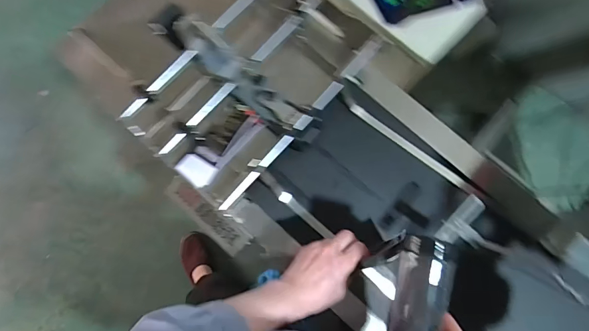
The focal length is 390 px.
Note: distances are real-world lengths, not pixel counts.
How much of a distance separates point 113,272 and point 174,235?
0.24 m

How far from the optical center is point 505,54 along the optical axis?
1508 millimetres

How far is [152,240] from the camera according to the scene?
1292mm

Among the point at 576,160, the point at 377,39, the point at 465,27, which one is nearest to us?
the point at 377,39

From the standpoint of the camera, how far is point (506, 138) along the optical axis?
55.52 inches

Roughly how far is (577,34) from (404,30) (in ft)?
2.32

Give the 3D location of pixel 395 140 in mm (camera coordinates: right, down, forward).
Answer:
(188, -48, 736)

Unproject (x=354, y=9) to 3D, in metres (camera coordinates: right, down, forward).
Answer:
(0.139, -0.367, 0.913)

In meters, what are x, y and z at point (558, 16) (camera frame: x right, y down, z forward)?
(0.826, -0.469, 1.258)

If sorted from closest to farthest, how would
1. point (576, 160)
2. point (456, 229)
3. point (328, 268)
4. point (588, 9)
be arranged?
1. point (328, 268)
2. point (456, 229)
3. point (588, 9)
4. point (576, 160)

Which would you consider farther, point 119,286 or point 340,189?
point 119,286

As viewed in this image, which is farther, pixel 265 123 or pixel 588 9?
pixel 588 9

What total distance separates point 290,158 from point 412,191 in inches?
8.99

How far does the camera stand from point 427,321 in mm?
469

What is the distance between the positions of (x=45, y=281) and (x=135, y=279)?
30.0cm

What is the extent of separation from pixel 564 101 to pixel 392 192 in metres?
0.98

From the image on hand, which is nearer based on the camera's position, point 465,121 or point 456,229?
point 456,229

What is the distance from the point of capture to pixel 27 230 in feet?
4.18

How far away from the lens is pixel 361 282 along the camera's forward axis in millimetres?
676

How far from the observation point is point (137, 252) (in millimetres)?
1288

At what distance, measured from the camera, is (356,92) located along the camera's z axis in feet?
2.49

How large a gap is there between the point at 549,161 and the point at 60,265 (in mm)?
1727

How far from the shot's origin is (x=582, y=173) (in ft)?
4.14
